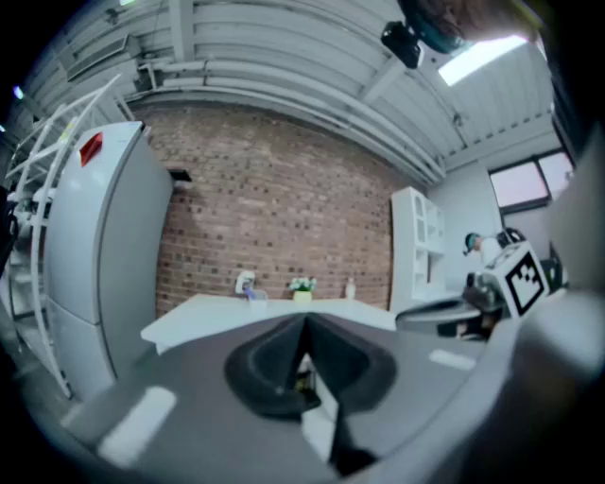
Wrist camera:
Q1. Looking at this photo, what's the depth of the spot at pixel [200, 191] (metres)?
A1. 0.871

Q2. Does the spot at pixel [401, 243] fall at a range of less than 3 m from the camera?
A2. Yes.

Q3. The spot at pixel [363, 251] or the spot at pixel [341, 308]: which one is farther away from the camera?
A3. spot at pixel [363, 251]

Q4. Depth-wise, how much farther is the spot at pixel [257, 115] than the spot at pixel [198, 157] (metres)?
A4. 0.216

